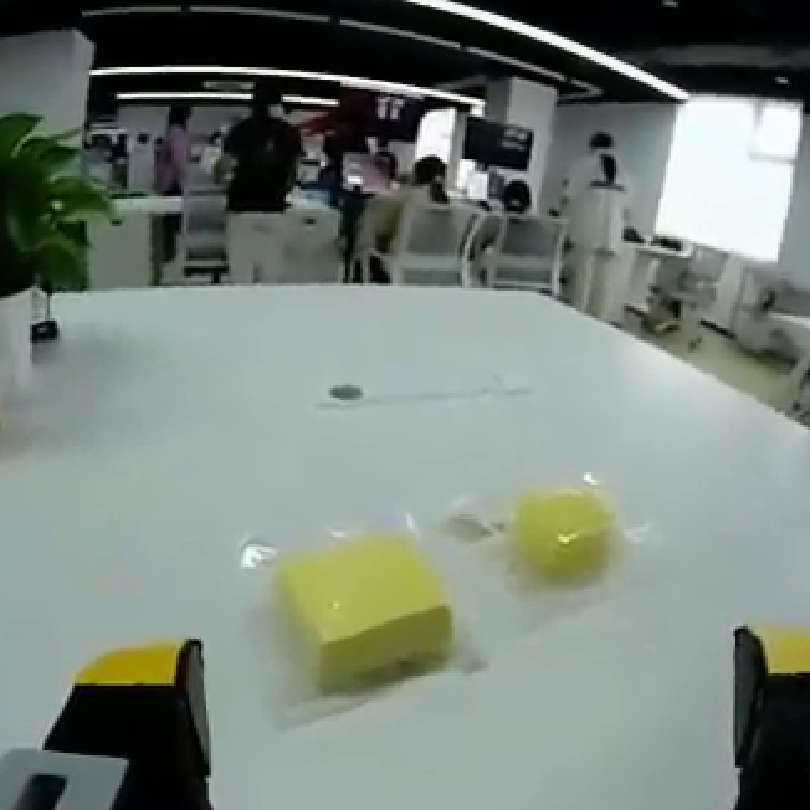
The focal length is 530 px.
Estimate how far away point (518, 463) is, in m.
0.532
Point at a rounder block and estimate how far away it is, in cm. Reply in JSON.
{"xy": [562, 532], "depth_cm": 37.1}
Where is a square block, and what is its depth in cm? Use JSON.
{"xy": [361, 609], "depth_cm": 26.8}
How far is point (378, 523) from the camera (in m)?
0.408
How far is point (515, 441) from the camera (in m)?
0.578
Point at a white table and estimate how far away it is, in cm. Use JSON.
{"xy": [162, 448], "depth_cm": 44.1}
